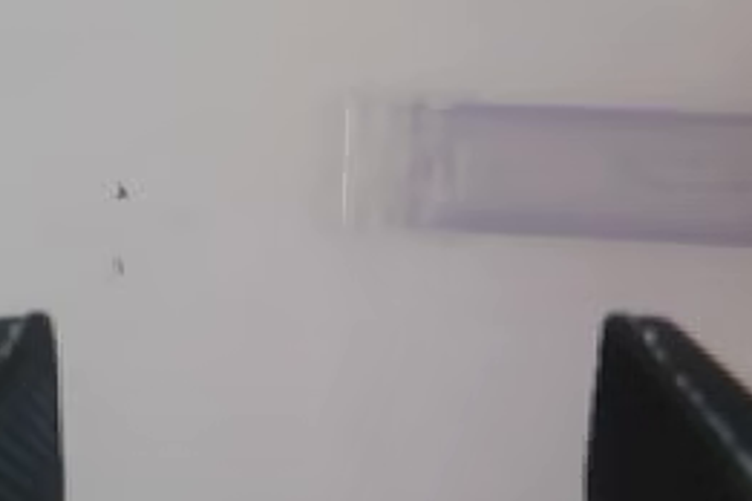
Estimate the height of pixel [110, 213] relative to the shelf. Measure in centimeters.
0.0
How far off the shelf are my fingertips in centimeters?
25.9
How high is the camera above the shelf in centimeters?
38.0
